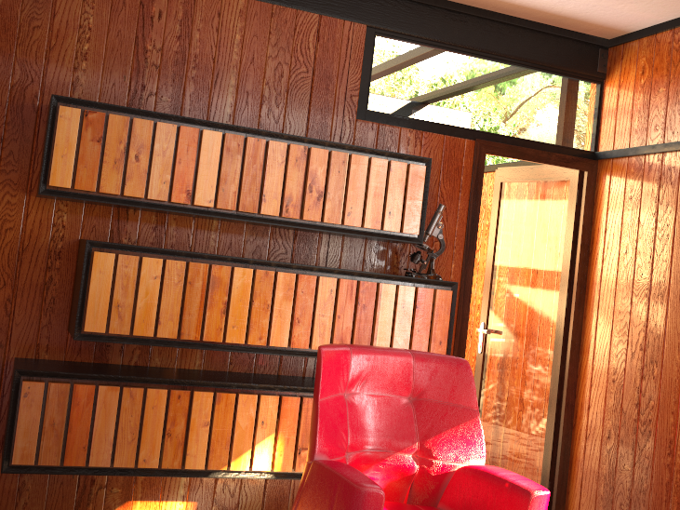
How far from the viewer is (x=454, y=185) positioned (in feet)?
13.5

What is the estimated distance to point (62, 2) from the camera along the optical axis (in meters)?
3.39

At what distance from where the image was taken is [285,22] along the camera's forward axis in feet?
12.3

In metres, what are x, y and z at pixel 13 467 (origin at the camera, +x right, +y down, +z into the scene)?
(-1.23, 0.80, 3.11)

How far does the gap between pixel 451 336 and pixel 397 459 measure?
109cm

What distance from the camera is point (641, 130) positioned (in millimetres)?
4139

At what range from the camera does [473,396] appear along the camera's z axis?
277 centimetres

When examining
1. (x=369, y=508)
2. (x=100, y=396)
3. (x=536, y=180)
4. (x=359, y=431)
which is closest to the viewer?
(x=369, y=508)

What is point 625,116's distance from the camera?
4.26 meters

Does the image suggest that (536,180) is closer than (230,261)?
No

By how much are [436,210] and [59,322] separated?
1748 mm

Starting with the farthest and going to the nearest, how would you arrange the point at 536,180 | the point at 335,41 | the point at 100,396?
1. the point at 536,180
2. the point at 335,41
3. the point at 100,396

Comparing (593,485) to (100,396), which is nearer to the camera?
(100,396)

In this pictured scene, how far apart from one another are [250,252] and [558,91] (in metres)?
1.88

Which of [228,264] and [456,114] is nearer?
[228,264]

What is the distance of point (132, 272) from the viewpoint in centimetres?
322

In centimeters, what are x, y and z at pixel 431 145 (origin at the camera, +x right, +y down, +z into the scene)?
(45, -54, 405)

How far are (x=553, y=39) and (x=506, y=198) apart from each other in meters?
1.01

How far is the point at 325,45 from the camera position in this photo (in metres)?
3.83

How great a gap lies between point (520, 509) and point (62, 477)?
1.99 metres

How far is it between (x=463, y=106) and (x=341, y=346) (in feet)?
6.04

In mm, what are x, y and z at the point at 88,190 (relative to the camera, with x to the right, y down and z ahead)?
(-972, -250, 3151)

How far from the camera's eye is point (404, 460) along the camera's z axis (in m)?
2.78
